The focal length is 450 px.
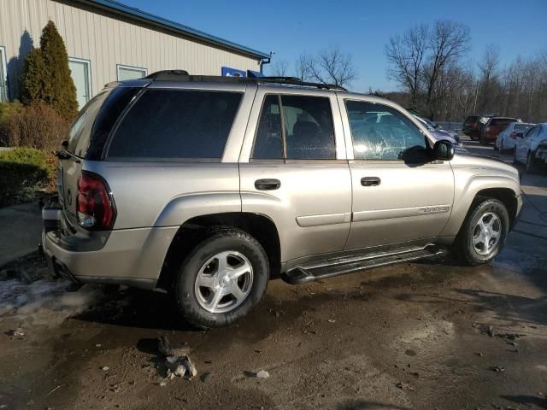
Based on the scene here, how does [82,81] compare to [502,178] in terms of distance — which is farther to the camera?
[82,81]

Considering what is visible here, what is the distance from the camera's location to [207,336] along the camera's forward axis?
11.5ft

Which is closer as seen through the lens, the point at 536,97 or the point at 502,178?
the point at 502,178

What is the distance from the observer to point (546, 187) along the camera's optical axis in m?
11.0

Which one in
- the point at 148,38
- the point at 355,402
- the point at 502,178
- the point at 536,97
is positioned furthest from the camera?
the point at 536,97

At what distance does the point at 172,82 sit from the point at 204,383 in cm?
216

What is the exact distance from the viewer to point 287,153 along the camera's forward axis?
3707 millimetres

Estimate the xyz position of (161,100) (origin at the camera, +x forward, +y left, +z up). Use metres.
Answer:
(3.33, 0.82, 0.77)

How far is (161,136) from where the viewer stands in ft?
10.7

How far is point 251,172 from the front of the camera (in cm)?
346

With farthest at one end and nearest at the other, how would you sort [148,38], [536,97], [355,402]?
[536,97]
[148,38]
[355,402]

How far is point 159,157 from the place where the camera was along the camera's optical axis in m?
3.21

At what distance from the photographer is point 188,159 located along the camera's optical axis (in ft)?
10.8

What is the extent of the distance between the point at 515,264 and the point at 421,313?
2.06 metres

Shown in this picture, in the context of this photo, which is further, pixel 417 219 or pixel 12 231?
pixel 12 231

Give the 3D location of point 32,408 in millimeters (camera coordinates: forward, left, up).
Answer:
(2605, 1387, -1171)

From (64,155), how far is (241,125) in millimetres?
1459

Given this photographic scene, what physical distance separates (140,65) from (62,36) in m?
2.90

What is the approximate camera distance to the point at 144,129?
3.22 meters

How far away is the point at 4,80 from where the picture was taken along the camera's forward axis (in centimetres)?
1073

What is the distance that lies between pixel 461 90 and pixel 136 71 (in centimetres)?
5119

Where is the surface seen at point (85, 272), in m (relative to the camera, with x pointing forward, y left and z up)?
(3.10, 1.28, -0.46)

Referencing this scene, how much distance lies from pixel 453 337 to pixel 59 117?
8831mm
